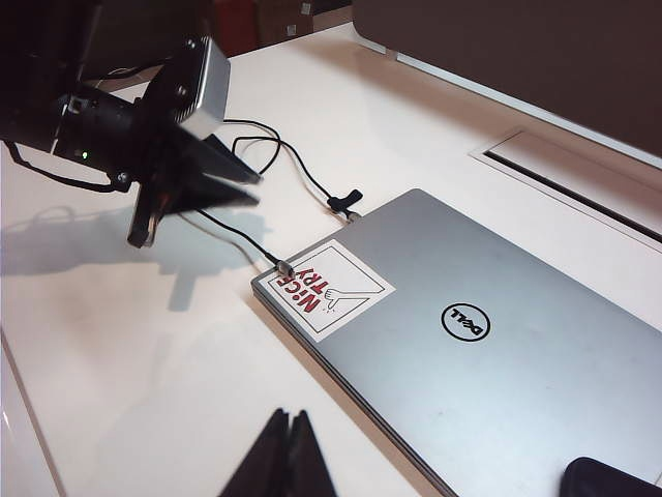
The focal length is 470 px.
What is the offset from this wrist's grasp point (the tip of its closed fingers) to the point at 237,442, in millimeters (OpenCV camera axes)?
(-64, 106, 249)

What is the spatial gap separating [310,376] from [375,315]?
7.5cm

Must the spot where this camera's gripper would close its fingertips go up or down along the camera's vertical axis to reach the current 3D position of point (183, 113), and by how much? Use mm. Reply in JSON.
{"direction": "up", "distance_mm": 123}

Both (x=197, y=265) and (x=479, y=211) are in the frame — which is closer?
(x=197, y=265)

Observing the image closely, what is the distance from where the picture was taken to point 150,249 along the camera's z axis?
49.9 cm

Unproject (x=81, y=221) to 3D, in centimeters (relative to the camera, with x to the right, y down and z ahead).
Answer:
(-28.8, -2.9, 53.3)

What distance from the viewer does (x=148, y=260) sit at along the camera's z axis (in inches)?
19.12

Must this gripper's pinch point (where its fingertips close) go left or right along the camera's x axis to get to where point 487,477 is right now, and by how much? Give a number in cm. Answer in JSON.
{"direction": "right", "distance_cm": 10.7}

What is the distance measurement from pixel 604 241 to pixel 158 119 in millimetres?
456

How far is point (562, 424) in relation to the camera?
0.335 m

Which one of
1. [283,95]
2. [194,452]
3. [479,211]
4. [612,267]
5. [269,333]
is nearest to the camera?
[194,452]

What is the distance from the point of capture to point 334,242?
47.5 cm

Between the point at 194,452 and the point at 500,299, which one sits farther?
the point at 500,299

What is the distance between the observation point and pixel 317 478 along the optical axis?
0.257ft

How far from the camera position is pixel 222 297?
17.64 inches

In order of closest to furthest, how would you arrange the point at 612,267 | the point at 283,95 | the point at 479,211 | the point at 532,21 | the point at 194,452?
the point at 194,452, the point at 612,267, the point at 479,211, the point at 532,21, the point at 283,95

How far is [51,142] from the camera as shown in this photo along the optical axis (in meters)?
0.335

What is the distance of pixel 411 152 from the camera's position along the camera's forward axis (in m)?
0.640

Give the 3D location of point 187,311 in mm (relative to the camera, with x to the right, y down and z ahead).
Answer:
(-138, 59, 436)

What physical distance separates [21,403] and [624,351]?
47.9 cm

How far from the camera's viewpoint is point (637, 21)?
0.529 m

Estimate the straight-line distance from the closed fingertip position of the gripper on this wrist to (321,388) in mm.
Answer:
291

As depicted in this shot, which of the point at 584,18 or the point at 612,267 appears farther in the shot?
the point at 584,18

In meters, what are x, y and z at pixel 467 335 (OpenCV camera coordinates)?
(0.108, 0.074, 0.390)

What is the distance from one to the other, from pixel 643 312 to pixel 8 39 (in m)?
0.539

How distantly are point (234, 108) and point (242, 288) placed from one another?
0.387 m

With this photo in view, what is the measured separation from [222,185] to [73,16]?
0.498 feet
